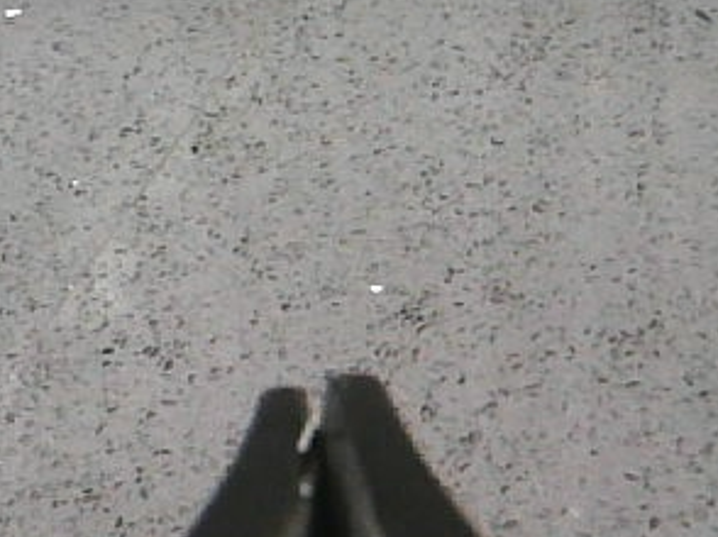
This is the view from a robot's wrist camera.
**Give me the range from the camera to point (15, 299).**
30.3 centimetres

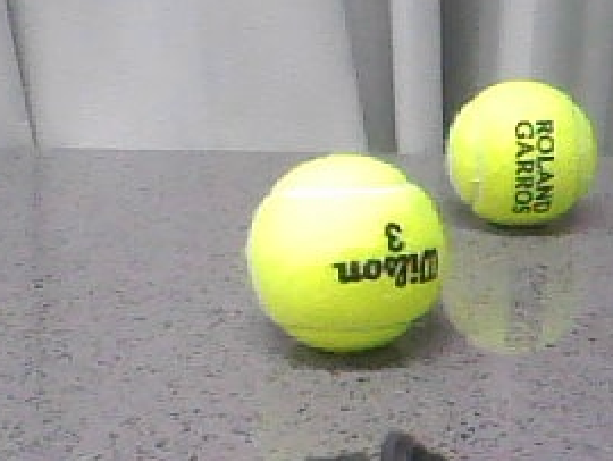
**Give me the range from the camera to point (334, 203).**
36.1 centimetres

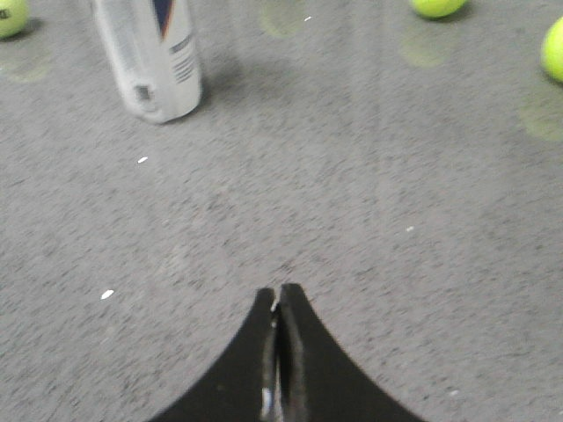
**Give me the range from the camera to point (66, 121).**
42.5 centimetres

